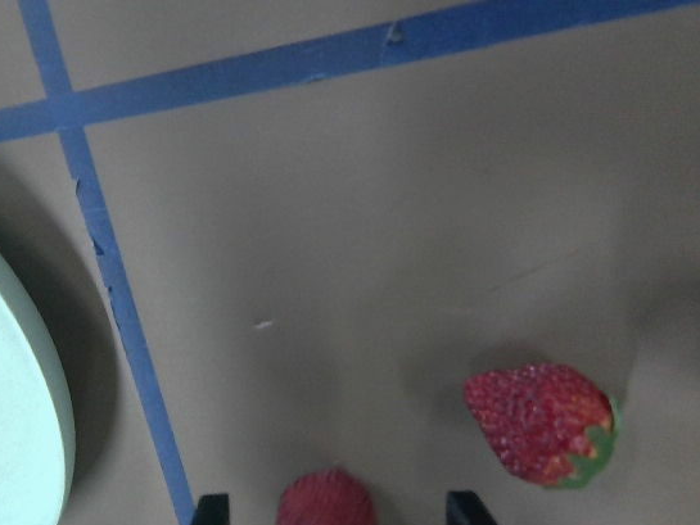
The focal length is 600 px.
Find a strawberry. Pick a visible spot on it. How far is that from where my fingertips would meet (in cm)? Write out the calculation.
Where the fingertips would meet: pixel (337, 524), depth ~ 16.0 cm
Strawberry: pixel (545, 420), depth ~ 14.4 cm
Ahead = object depth - fingertip depth = 14.4 - 16.0 = -1.6 cm
Right of the fingertips ~ 4.9 cm
Down from the fingertips ~ -3.1 cm
Straight-line distance = sqrt(ahead**2 + right**2 + down**2) = sqrt((-1.6)**2 + 4.9**2 + (-3.1)**2) = 6.0 cm
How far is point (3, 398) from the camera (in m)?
0.23
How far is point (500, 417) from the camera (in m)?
0.15
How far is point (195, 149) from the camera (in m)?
0.17
